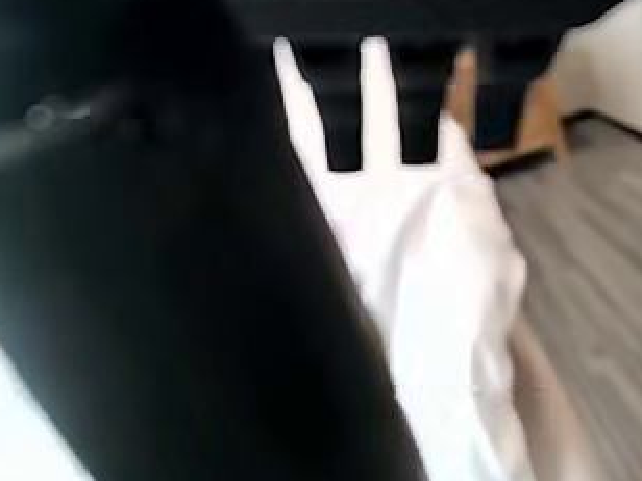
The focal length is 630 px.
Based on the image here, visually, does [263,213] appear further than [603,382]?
No

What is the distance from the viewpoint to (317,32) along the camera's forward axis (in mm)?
71

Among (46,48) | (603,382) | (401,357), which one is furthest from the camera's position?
(603,382)

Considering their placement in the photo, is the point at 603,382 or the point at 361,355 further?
the point at 603,382

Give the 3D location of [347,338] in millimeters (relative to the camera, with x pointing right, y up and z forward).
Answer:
(3, -11, 76)

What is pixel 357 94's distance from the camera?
0.135 meters

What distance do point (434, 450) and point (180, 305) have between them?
1.789 feet

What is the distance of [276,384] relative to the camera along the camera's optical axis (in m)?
0.071

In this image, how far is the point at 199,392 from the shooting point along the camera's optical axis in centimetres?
7.1

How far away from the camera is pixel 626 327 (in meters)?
1.178

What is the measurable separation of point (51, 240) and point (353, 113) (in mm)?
85

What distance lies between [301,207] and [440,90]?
60 mm

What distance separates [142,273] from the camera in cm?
6.7

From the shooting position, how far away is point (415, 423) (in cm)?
57.3

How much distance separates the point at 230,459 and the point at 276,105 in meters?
0.039

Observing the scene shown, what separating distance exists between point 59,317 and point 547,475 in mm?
640

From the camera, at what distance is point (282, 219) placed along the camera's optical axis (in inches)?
2.82

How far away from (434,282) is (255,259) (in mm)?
504

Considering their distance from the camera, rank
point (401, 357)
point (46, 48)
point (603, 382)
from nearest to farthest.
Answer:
point (46, 48)
point (401, 357)
point (603, 382)

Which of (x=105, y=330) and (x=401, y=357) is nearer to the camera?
(x=105, y=330)

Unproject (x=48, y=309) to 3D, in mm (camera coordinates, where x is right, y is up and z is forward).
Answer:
(-26, -6, 68)

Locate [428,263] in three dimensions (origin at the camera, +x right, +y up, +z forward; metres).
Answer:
(0.097, -0.021, 0.565)

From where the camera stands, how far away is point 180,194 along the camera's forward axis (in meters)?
0.066
